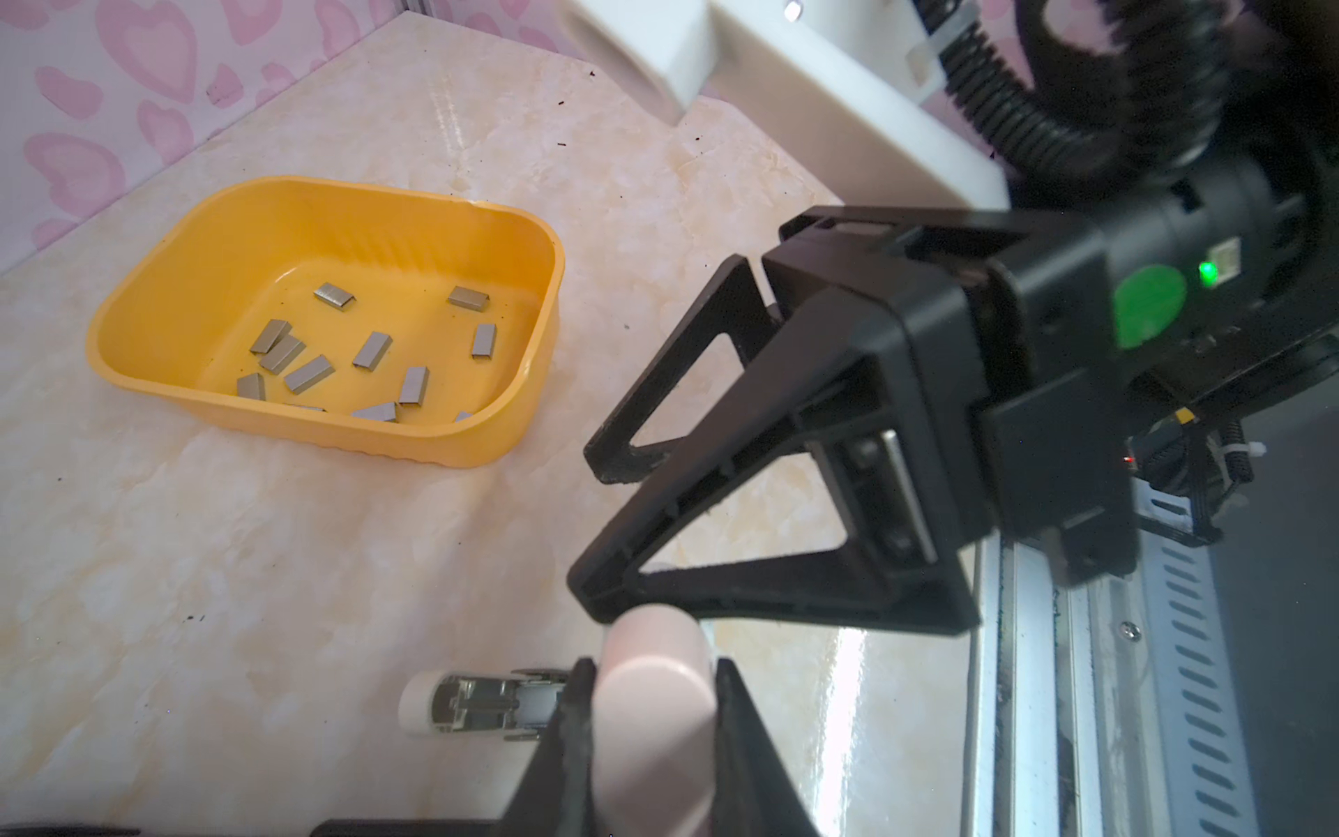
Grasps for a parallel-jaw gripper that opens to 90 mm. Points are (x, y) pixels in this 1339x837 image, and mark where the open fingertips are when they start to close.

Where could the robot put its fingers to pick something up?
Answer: [[353, 379], [399, 333]]

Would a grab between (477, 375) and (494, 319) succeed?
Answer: Yes

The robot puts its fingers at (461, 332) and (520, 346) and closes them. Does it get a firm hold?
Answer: Yes

